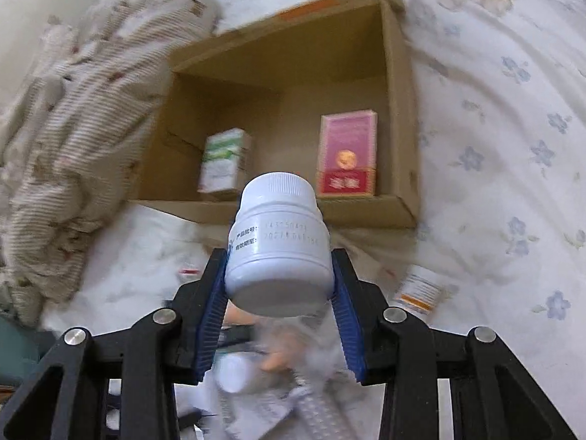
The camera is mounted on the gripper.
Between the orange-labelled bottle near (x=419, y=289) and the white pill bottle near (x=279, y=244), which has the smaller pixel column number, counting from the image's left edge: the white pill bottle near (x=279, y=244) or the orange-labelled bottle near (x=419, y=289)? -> the white pill bottle
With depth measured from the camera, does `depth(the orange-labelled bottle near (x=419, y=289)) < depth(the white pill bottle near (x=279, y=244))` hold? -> no
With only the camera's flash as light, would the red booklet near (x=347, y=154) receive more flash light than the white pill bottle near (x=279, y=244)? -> no
